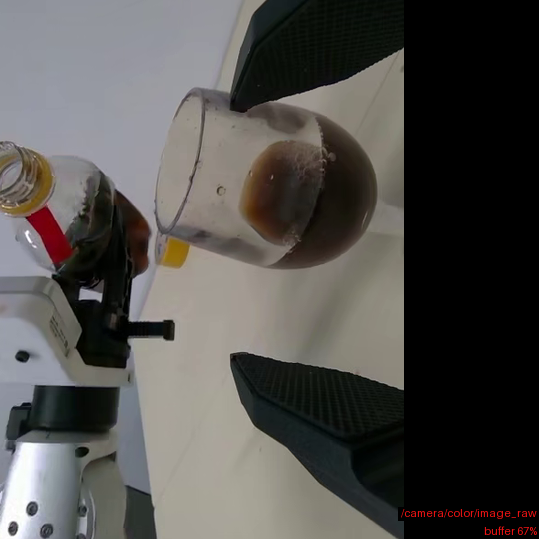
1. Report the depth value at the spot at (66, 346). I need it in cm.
approximately 16.4 centimetres
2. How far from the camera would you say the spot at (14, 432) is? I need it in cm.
approximately 18.8 centimetres
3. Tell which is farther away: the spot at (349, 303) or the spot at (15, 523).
the spot at (349, 303)
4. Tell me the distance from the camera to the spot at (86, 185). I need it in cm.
approximately 18.4 centimetres
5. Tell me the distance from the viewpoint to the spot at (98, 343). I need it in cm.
approximately 19.5 centimetres
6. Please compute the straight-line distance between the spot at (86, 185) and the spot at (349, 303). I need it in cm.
approximately 20.8 centimetres
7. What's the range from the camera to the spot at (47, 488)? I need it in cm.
approximately 17.4 centimetres
